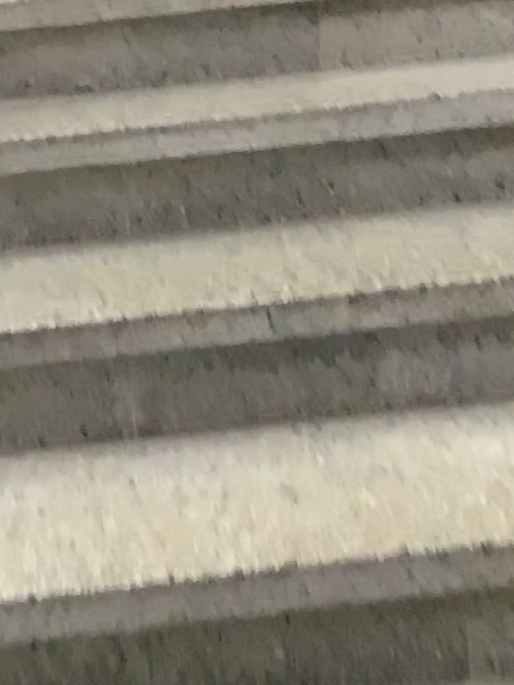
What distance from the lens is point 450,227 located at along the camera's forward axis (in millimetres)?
1730

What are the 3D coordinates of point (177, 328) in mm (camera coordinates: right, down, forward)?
(-90, -16, 1536)

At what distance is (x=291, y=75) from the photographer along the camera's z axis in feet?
6.36

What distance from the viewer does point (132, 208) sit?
5.92 feet

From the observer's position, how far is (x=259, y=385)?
156cm

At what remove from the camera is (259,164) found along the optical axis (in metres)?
1.81

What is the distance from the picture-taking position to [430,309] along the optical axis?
1553 mm

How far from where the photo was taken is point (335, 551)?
1.32 metres

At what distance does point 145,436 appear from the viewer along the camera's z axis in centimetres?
159

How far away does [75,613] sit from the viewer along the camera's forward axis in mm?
1289
